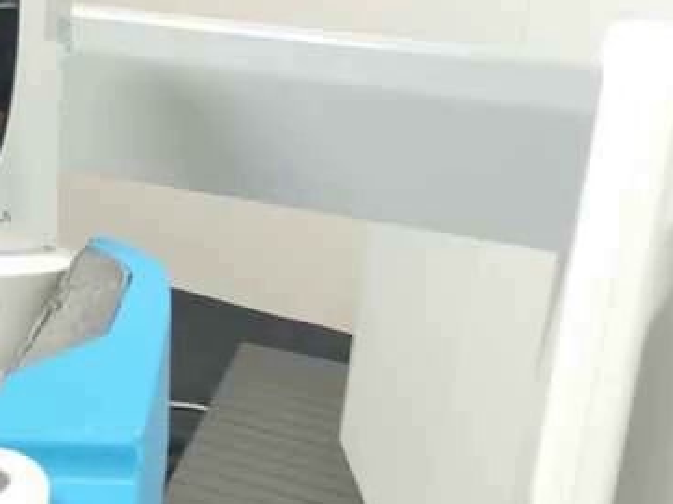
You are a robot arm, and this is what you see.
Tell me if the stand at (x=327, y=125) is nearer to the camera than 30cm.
Yes.
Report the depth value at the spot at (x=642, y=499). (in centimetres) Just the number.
29.3
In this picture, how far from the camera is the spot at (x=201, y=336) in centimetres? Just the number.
97.3
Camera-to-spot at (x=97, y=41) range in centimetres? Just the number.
24.2
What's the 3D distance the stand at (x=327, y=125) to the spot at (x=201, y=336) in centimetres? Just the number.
76.9
